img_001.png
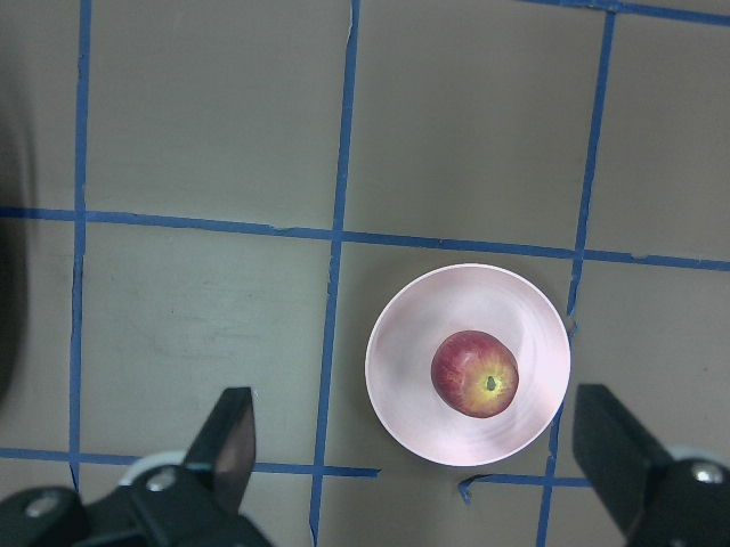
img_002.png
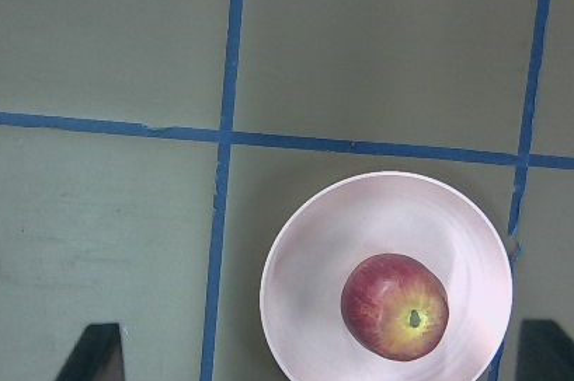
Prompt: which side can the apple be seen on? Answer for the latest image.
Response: right

